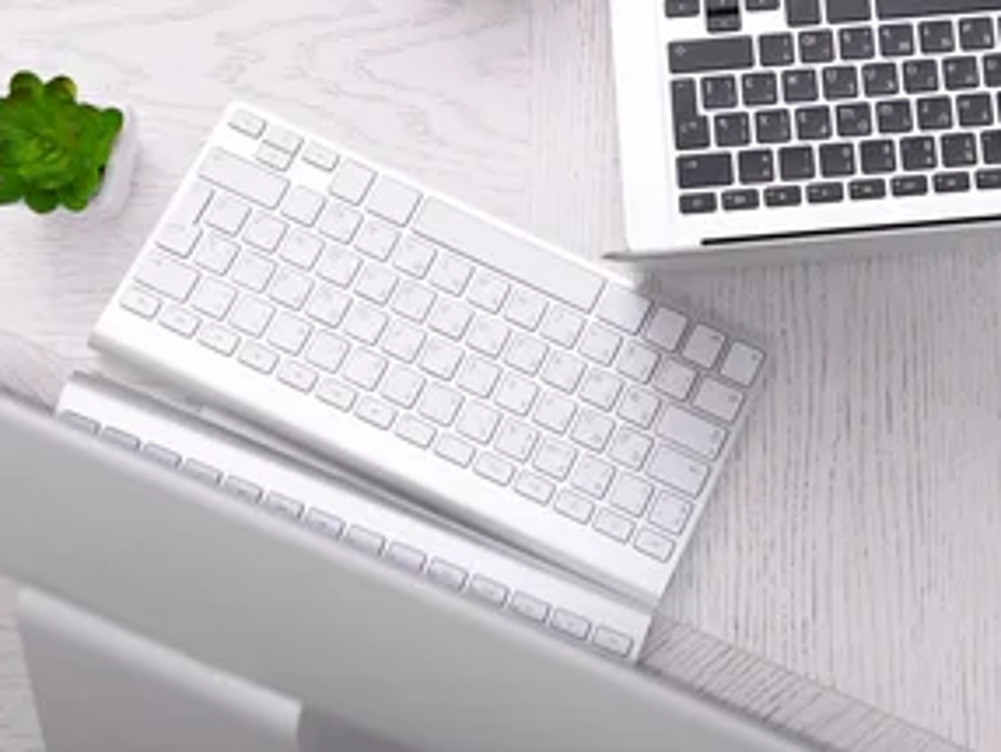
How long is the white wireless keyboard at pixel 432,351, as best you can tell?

284 mm

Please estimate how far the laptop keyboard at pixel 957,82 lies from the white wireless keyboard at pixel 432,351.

277 mm

